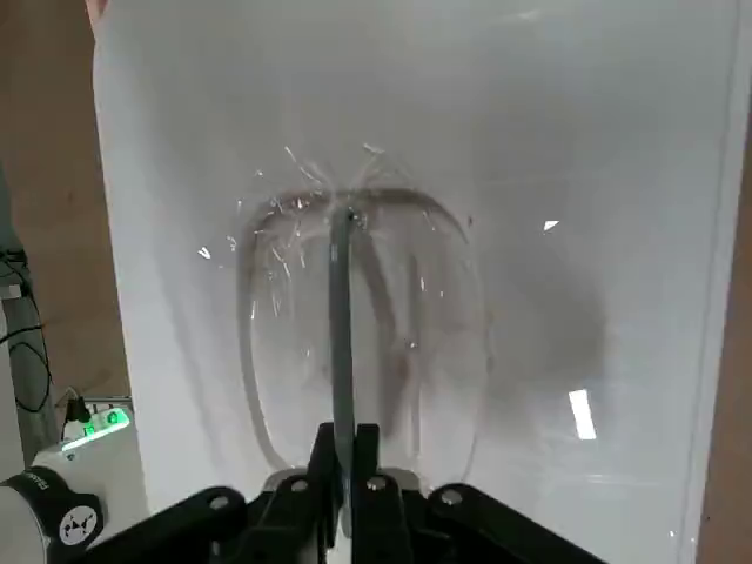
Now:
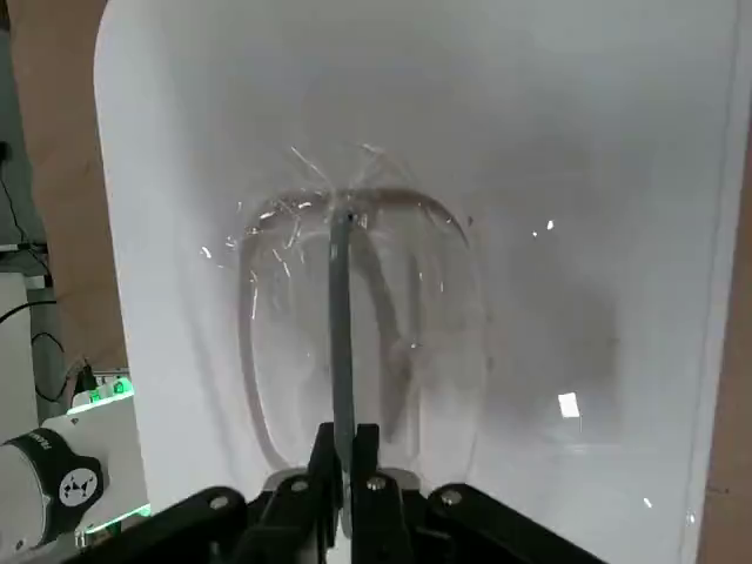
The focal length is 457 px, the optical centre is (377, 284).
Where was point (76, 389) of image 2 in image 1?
[67, 417]
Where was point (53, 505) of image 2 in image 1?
[54, 546]
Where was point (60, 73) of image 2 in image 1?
[38, 100]
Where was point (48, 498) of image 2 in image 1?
[49, 540]
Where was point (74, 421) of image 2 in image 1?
[70, 457]
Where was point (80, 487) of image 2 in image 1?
[80, 525]
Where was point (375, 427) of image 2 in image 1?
on the gripper
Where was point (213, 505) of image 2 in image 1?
on the gripper
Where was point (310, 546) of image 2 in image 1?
on the gripper
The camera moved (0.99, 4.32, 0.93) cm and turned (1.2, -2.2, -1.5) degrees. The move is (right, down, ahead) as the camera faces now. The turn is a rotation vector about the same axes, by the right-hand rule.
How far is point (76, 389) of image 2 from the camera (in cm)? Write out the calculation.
Same point in image 1: (67, 417)
Lens distortion: small
With the camera's turn undone = (67, 417) rotated by (-1.2, 2.2, 1.5) degrees = (87, 416)
Disparity in y = 416 - 389 = 27 px
Pixels from centre = 416 - 284 = 132 px
Depth = (focal length × move down - pixels from centre × move ahead) / disparity = (457 × 4.32 - 132 × 0.93) / 27 = (1974.24 - 122.76) / 27 = 1851.48 / 27 = 68.6 cm
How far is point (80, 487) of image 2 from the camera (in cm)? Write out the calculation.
Same point in image 1: (80, 525)
Lens distortion: small
With the camera's turn undone = (80, 525) rotated by (-1.2, 2.2, 1.5) degrees = (95, 524)
Disparity in y = 524 - 487 = 37 px
Pixels from centre = 524 - 284 = 240 px
Depth = (focal length × move down - pixels from centre × move ahead) / disparity = (457 × 4.32 - 240 × 0.93) / 37 = (1974.24 - 223.2) / 37 = 1751.04 / 37 = 47.3 cm
